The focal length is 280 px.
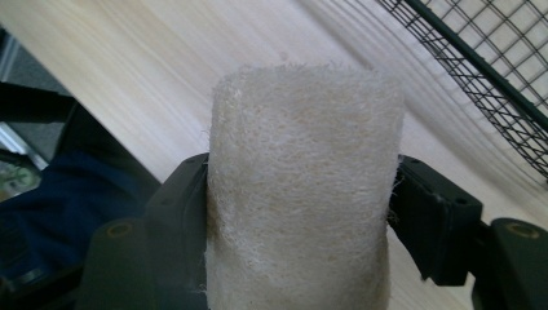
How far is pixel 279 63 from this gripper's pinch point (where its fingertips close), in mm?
114

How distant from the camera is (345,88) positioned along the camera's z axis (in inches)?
2.60

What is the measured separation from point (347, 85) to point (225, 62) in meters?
0.164

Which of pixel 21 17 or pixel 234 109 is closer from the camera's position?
pixel 234 109

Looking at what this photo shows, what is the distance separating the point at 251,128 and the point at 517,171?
196 millimetres

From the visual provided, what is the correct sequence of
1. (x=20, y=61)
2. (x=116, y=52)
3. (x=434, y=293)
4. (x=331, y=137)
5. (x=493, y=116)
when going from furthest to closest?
(x=20, y=61), (x=116, y=52), (x=434, y=293), (x=493, y=116), (x=331, y=137)

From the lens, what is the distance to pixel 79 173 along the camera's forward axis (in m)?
0.349

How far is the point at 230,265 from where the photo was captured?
79 mm

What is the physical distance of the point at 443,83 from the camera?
0.178 m

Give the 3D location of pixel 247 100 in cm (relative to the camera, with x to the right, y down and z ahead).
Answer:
(-0.6, -1.3, 6.9)

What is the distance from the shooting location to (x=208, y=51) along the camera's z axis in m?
0.213

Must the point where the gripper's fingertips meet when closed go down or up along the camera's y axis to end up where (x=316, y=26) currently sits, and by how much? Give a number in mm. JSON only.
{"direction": "up", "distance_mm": 94}

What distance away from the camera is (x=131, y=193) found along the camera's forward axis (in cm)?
33.2

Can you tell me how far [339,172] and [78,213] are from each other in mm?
348

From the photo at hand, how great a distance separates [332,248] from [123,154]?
32.9cm

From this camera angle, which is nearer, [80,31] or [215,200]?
[215,200]

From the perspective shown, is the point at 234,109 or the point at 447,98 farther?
the point at 447,98

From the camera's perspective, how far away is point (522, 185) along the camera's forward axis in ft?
0.589

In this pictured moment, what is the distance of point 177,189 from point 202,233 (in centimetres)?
1.6

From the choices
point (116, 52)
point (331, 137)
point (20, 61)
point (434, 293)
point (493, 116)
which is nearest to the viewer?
point (331, 137)

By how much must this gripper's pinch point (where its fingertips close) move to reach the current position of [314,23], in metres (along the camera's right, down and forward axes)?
(0.019, -0.095, 0.078)

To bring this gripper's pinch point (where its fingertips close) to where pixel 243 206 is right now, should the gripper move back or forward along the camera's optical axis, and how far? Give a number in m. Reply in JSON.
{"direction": "back", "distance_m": 0.038}

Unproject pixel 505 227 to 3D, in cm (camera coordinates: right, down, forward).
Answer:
(5.4, 1.7, 6.5)

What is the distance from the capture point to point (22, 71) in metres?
1.026

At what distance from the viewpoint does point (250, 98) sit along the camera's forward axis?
6.8cm

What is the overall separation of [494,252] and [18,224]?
0.443 meters

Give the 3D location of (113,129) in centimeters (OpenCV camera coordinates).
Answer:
(-14.3, -2.2, 25.0)
